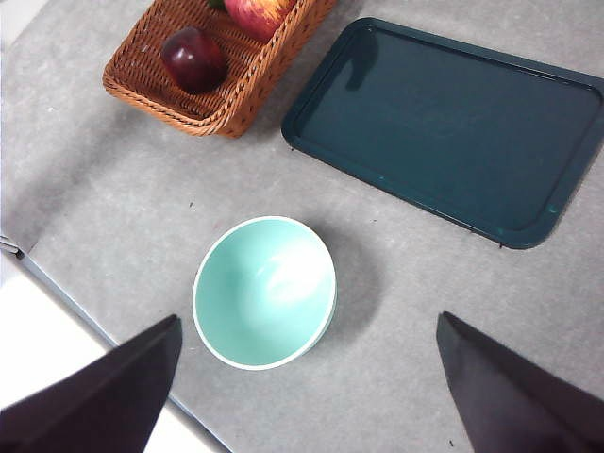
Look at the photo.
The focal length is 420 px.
- the dark flat tray at pixel [444, 127] depth (mm): 386
- measured distance the dark flat tray at pixel [444, 127] to the plum at pixel [193, 57] (mm): 265
- distance to pixel [60, 232] minus distance to pixel [440, 110] (mm): 102
- distance from camera to pixel [16, 382] (mm): 439
- distance camera to the plum at pixel [193, 57] (mm): 447
- greater camera distance (pixel [123, 331], pixel [494, 155]): pixel [123, 331]
